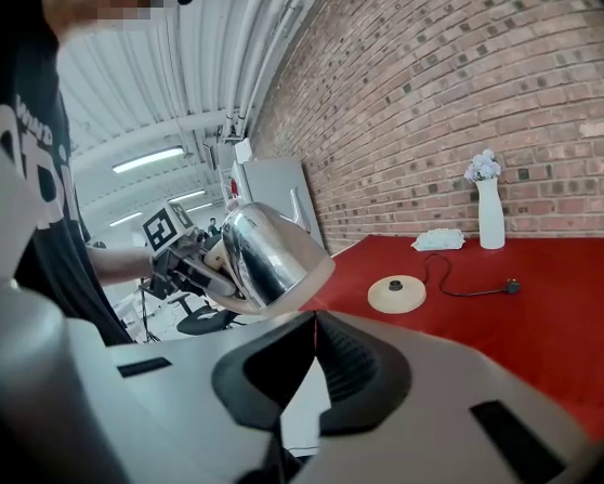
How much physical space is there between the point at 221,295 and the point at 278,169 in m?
1.254

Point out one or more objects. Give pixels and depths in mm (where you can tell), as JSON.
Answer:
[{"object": "kettle", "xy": [270, 256], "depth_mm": 234}, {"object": "white vase", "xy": [490, 213]}]

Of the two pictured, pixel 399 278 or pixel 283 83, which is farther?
pixel 283 83

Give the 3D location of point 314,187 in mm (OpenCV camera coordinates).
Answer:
(111, -494, 1435)

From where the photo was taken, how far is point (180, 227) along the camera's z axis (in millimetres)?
217

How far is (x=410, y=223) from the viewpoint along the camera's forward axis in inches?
29.37

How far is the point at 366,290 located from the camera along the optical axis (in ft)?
1.591

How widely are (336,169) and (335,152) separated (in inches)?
4.93

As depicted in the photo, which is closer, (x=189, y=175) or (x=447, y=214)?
(x=447, y=214)

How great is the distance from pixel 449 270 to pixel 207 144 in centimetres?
376.5

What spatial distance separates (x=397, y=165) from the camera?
27.14 inches

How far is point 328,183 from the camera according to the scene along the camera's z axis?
1.233 m

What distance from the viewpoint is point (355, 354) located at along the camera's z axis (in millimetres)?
64

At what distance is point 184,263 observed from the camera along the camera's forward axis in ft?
0.767

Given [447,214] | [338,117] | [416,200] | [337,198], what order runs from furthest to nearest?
1. [337,198]
2. [338,117]
3. [416,200]
4. [447,214]

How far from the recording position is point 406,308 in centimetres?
33.4

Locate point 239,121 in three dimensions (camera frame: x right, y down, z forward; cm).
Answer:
(-95.1, -175.3, 199.4)

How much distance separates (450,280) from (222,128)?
3.624 meters
